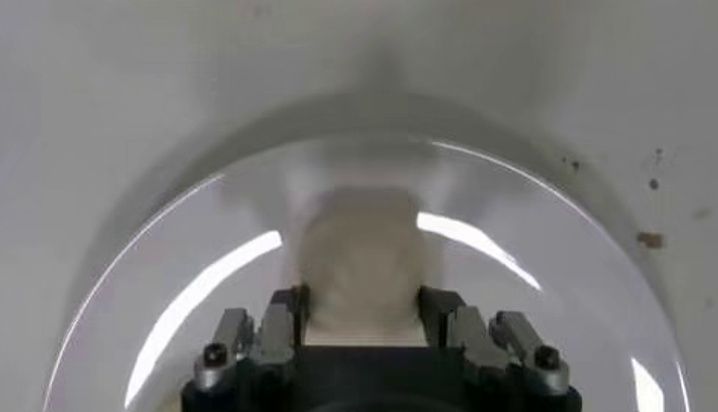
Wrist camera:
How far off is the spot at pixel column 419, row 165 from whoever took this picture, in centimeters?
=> 24.1
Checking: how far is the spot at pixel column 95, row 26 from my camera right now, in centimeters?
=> 24.2
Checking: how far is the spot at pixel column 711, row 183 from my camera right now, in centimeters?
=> 27.4
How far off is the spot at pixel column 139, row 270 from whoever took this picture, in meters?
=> 0.232
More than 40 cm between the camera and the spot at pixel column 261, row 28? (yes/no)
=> No
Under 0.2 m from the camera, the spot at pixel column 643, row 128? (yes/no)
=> No
